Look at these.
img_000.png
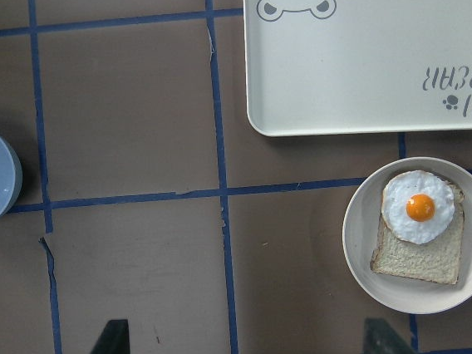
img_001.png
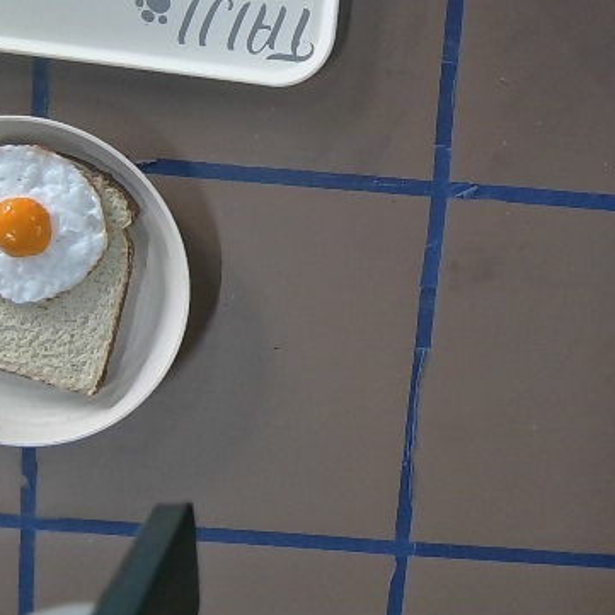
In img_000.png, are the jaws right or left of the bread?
left
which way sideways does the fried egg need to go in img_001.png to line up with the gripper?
right
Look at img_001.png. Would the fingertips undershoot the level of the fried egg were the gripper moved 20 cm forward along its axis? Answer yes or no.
yes
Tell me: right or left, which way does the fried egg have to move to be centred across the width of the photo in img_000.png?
left
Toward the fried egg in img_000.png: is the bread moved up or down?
up
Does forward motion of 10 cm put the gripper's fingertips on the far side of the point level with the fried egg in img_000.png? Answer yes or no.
no
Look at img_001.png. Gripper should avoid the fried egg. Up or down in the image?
down
